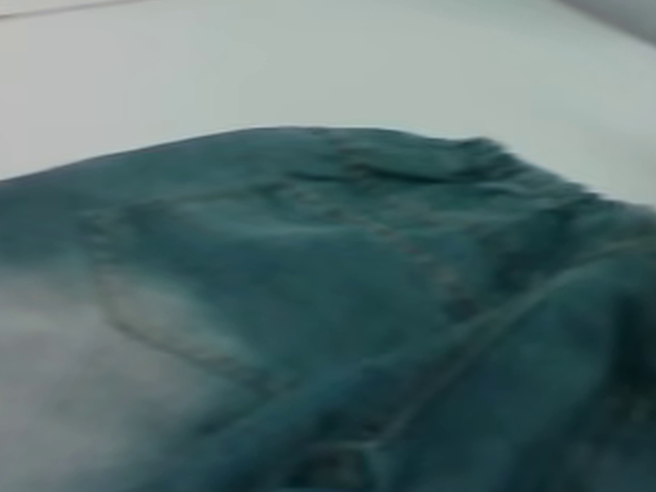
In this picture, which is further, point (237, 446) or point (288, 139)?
point (288, 139)

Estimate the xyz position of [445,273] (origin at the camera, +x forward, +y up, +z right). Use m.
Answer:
(0.496, -0.011, 0.046)

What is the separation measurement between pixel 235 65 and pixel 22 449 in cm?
32.4

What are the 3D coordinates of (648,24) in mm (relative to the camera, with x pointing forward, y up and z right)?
(964, 169, 244)

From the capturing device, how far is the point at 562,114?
28.52 inches

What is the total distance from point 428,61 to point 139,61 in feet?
0.644

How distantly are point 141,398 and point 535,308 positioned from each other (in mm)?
150

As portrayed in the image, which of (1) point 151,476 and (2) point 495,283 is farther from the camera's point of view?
(2) point 495,283

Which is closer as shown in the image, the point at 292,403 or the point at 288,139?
the point at 292,403

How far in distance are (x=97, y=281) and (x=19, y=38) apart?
0.666 feet

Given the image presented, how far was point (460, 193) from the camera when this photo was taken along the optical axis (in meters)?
0.568

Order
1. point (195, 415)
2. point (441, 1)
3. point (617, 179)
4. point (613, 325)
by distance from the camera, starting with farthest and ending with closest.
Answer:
point (441, 1) → point (617, 179) → point (613, 325) → point (195, 415)

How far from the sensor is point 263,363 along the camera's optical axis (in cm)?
41.7

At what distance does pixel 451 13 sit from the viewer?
32.73 inches

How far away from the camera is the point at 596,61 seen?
0.836 m

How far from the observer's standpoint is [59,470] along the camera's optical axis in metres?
0.350

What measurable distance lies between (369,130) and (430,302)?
14.1 centimetres

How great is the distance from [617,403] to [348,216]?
0.435 ft

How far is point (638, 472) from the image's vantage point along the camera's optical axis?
0.423 meters

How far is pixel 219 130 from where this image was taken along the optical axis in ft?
1.862

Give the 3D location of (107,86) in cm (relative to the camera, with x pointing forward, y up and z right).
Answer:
(57.4, 7.2, -9.9)

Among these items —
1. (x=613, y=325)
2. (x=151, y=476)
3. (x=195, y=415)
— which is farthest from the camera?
(x=613, y=325)

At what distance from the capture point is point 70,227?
44.8 cm
